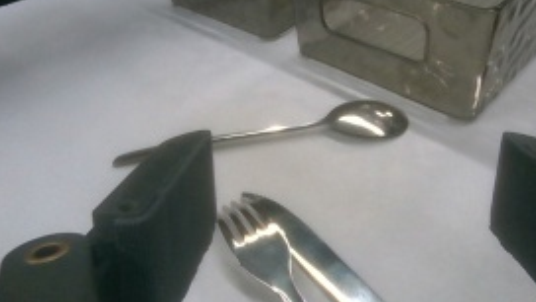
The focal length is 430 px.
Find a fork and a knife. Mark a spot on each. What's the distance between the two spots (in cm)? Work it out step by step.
Fork: pixel (255, 239), depth ≈ 19.5 cm
Knife: pixel (337, 279), depth ≈ 19.3 cm
Difference across the image ≈ 4.1 cm
Depth difference = 19.5 - 19.3 = 0.2 cm
Straight-line distance = sqrt(difference across the image^2 + depth difference^2) = sqrt(4.1^2 + 0.2^2) = 4.1 cm
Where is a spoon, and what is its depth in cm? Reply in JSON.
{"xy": [363, 119], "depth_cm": 27.8}
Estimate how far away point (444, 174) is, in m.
0.239
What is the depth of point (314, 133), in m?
0.274
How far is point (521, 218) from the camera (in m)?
0.093
